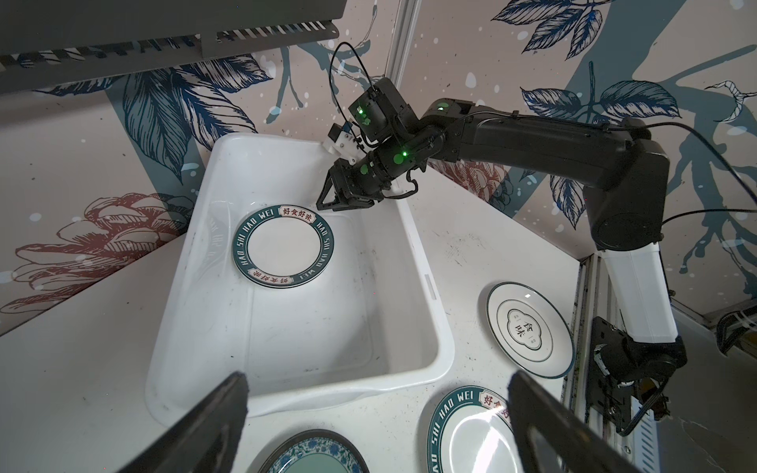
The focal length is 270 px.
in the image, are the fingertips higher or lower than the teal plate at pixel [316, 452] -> higher
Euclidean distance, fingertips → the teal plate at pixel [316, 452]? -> 342 mm
